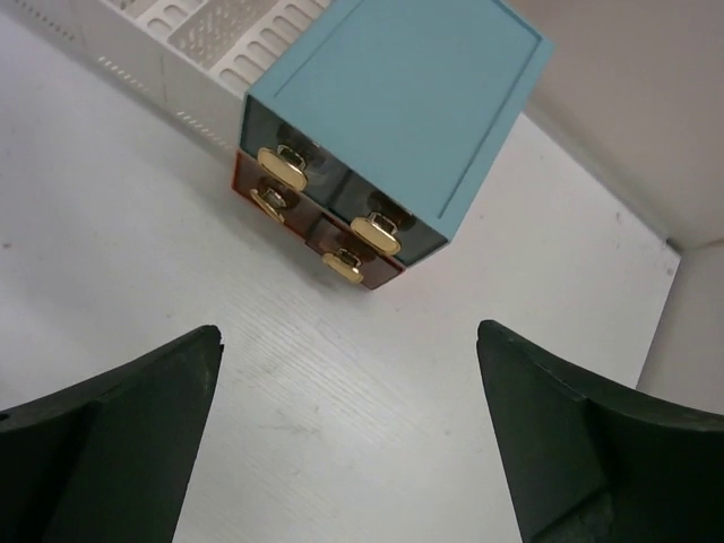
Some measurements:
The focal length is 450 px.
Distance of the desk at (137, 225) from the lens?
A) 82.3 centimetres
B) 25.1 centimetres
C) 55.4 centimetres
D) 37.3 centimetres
D)
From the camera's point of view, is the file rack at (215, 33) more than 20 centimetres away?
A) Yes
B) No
A)
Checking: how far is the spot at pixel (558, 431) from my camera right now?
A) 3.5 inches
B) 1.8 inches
A)
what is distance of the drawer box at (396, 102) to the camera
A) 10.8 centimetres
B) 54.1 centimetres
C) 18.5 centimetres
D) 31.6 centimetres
D)
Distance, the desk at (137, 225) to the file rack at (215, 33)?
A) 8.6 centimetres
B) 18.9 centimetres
B)
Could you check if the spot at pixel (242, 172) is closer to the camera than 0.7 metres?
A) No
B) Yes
B)
